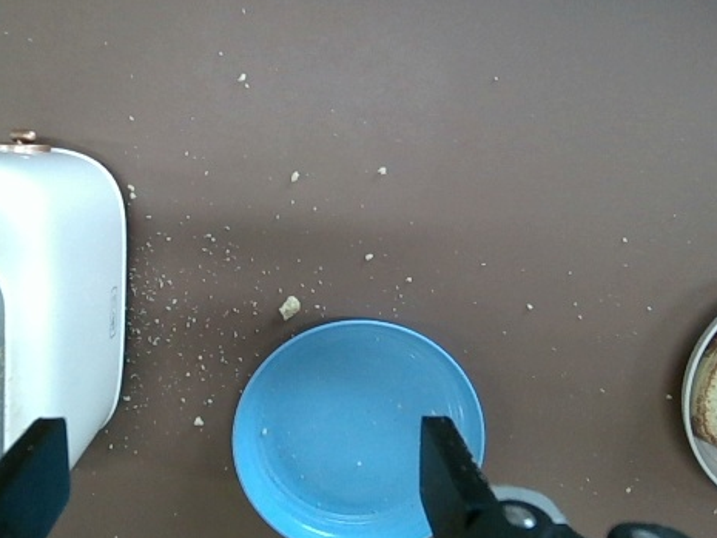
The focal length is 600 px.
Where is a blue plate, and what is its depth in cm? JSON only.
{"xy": [326, 437], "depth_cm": 48.5}
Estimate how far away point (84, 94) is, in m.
0.461
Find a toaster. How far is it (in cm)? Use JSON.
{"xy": [6, 235], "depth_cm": 31.2}
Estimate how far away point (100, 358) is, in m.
0.417
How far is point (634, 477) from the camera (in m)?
0.492
